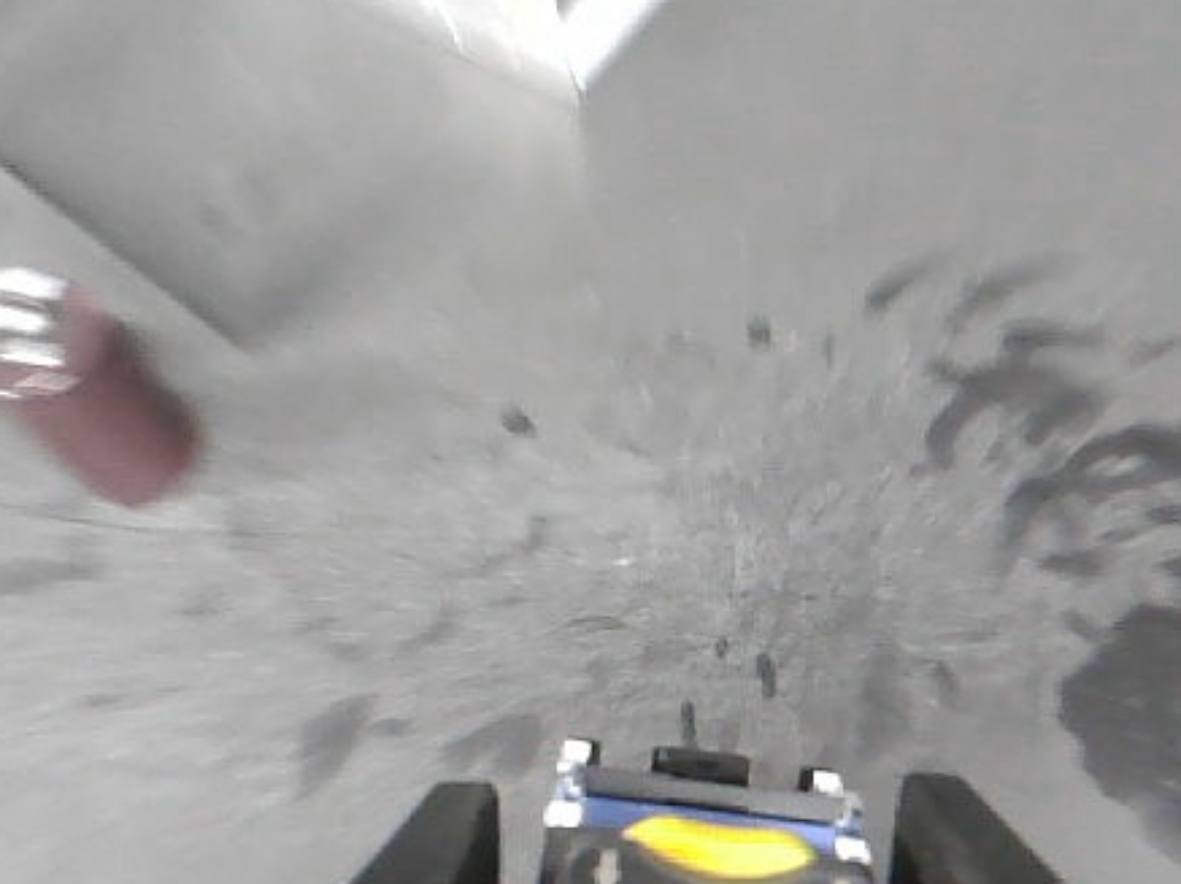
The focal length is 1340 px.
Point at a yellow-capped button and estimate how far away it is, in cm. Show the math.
Position in the image: (706, 847)
Edge pixels: (627, 839), (812, 860)
Size in pixels = sqrt((812 - 627)^2 + (860 - 839)^2) = 186 px
Real size: about 1.5 cm
Distance = focal length * real size / size in pixels = 1340 * 1.5 / 186 = 10.8 cm
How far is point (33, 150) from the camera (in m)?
0.369
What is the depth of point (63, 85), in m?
0.380
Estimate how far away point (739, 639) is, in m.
0.284
